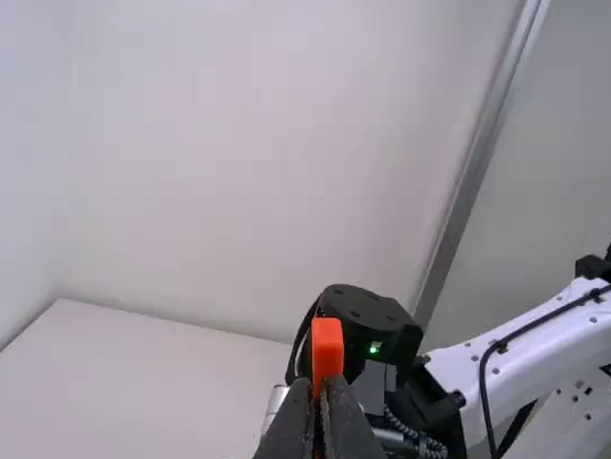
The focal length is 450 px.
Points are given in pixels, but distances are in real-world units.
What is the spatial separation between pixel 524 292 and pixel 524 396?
0.690 m

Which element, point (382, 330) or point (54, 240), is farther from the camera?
point (54, 240)

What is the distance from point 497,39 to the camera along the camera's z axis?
819mm

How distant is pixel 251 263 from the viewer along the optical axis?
3.151ft

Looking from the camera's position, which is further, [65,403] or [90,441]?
[65,403]

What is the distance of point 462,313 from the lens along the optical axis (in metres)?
0.983

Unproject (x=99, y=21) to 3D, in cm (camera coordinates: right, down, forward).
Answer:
(-36.9, -37.3, 80.6)

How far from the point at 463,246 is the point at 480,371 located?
24.57 inches

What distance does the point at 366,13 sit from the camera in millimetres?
804

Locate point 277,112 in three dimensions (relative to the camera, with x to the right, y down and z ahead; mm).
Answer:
(-53, -224, 859)

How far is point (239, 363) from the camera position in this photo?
909mm

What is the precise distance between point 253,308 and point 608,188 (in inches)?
31.01

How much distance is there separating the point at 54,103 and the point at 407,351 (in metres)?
0.801

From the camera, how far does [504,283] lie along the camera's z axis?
96.4 cm

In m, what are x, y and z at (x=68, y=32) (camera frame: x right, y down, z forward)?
(-0.430, -0.358, 0.819)

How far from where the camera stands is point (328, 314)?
282 millimetres

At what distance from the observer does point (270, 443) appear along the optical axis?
0.065 metres

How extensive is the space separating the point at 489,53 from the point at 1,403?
1.013m

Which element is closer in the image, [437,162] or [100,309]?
[437,162]

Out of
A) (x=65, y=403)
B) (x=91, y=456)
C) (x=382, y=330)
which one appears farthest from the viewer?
(x=65, y=403)

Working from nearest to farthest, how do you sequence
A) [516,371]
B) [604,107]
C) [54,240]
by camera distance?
1. [516,371]
2. [604,107]
3. [54,240]

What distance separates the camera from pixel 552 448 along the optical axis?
1.379 feet

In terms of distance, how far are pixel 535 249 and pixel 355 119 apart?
18.80 inches
